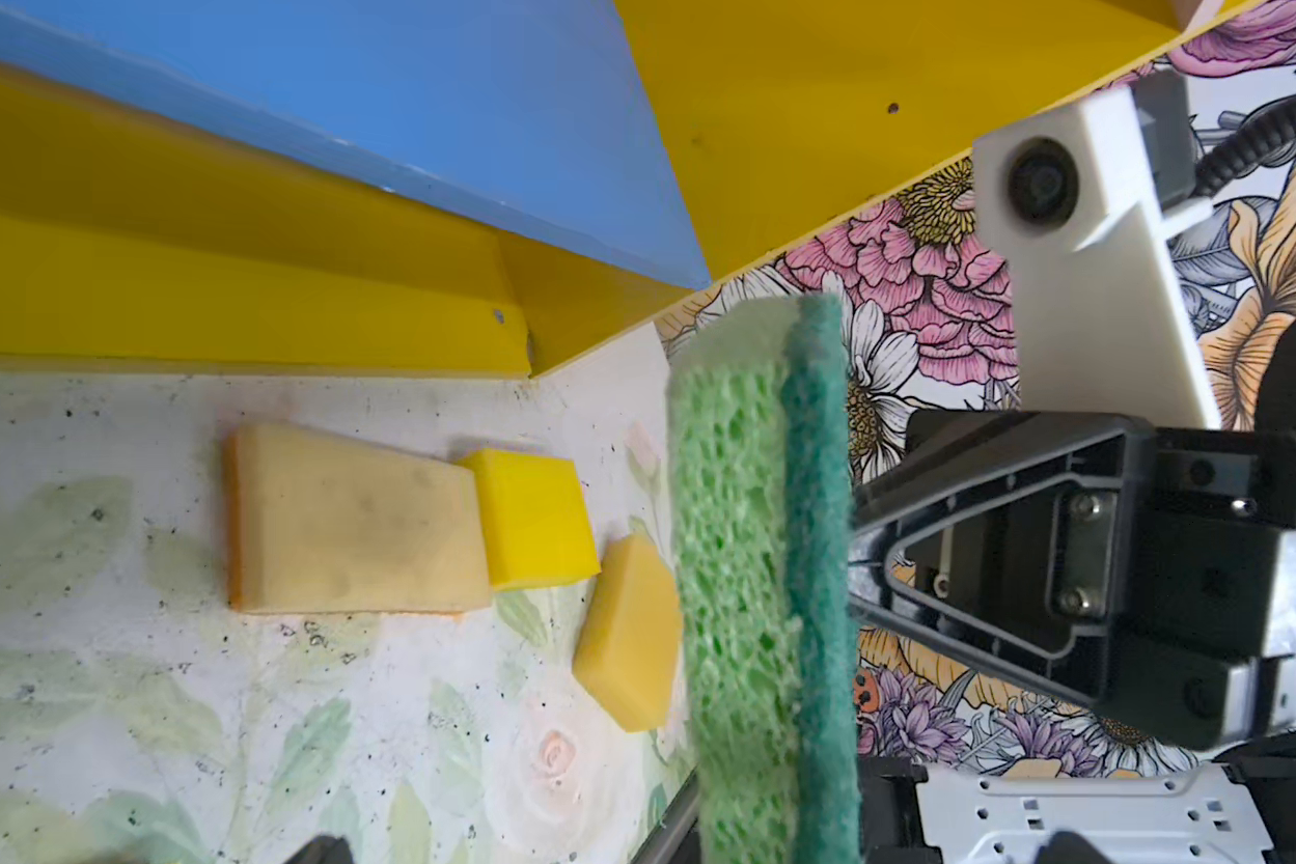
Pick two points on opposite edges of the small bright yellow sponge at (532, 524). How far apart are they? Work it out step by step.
True span ≈ 7.4 cm
Edges: (514, 451), (549, 586)
Span in pixels = sqrt((549 - 514)^2 + (586 - 451)^2) = 139 px
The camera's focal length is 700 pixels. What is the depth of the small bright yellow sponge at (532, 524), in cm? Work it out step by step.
Distance from the camera = focal length * true span / span in pixels = 700 * 7.4 / 139 = 37.3 cm
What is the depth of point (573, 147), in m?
0.308
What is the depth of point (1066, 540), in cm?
16.7
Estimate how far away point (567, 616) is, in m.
0.436
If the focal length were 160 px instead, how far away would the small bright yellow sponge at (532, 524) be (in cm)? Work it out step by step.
Distance from the camera = focal length * true span / span in pixels = 160 * 7.4 / 139 = 8.5 cm
